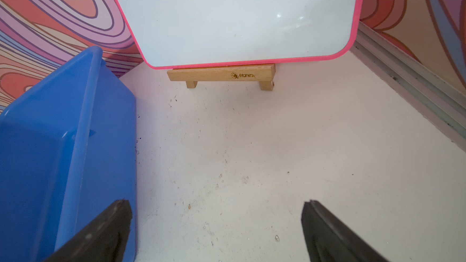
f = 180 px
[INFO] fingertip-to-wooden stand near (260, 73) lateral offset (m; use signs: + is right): 0.057
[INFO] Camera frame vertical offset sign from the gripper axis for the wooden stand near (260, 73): up
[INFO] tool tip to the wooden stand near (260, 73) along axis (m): 0.188
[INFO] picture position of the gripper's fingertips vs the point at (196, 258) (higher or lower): higher
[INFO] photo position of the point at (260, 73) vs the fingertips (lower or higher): higher
